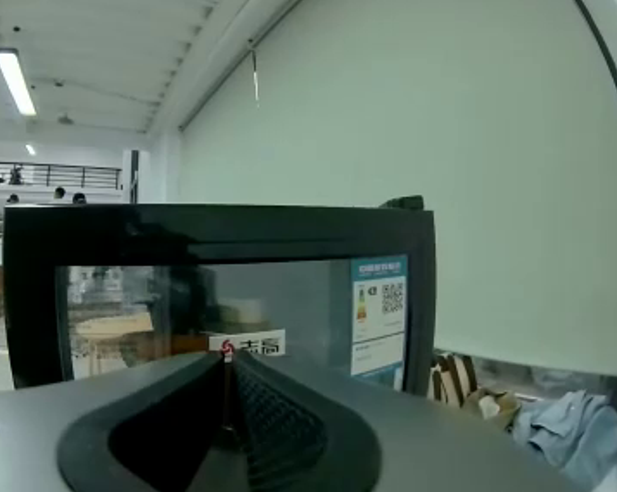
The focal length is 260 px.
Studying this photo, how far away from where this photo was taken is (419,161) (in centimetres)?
98.2

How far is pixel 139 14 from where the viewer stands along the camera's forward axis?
131.1 cm

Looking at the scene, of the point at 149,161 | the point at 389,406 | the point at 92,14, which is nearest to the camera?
the point at 389,406

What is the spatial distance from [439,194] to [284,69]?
1.21 metres

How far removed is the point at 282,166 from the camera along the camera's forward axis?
1.53m

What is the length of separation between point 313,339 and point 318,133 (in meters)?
1.29

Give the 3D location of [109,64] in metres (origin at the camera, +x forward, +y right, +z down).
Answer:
(1.716, -1.855, -1.827)

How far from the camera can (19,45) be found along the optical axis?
0.98m

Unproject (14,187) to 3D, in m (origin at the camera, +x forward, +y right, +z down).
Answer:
(2.956, -5.652, -1.098)

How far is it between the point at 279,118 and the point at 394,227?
4.979 ft

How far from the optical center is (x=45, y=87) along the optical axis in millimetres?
1605

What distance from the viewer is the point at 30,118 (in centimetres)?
194.3

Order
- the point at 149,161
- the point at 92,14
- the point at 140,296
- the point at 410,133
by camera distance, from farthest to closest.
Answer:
1. the point at 149,161
2. the point at 92,14
3. the point at 410,133
4. the point at 140,296

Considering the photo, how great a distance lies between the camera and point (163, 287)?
15.0 cm

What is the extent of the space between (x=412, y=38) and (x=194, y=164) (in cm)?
230.4

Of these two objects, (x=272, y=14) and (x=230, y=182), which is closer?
(x=272, y=14)

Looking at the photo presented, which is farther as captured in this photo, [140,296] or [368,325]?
[368,325]

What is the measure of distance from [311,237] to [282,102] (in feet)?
5.13

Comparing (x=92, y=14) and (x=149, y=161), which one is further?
(x=149, y=161)

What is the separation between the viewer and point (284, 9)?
1.35 m

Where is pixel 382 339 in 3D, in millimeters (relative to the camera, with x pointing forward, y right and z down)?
(238, 69, 83)

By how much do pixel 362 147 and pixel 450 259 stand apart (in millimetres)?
588

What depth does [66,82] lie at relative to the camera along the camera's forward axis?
168.6cm
